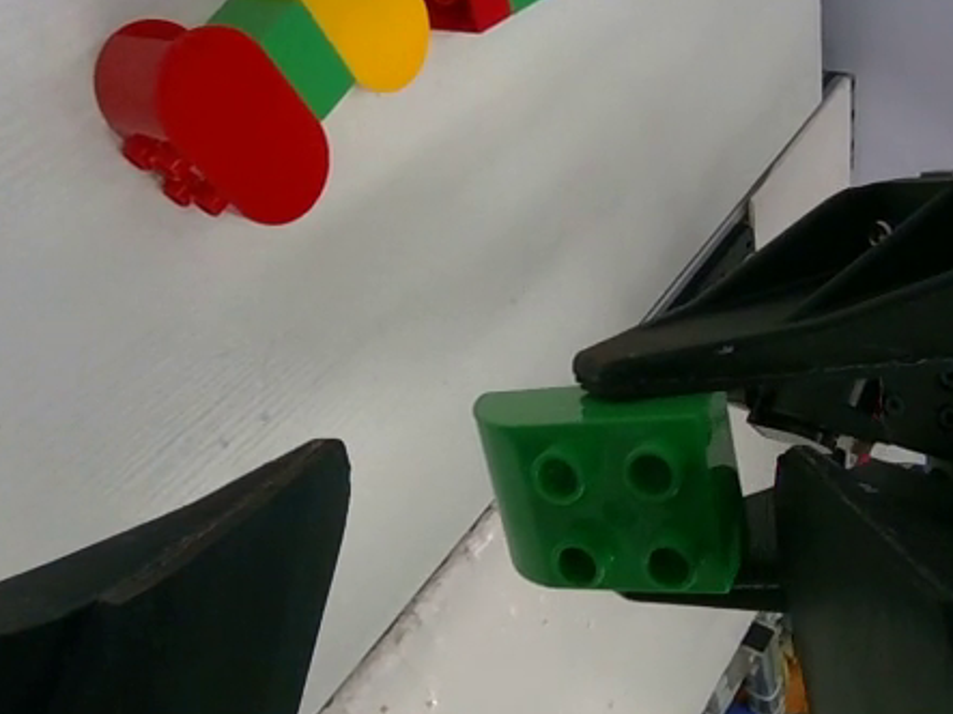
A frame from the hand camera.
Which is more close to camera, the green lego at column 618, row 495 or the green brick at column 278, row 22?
the green lego
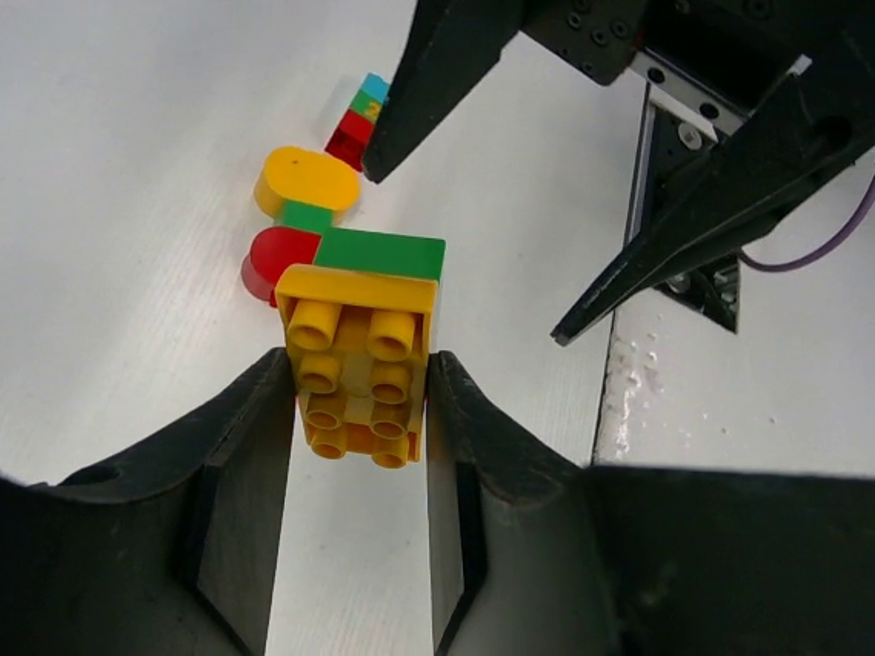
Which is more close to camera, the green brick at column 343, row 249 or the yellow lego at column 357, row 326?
the yellow lego
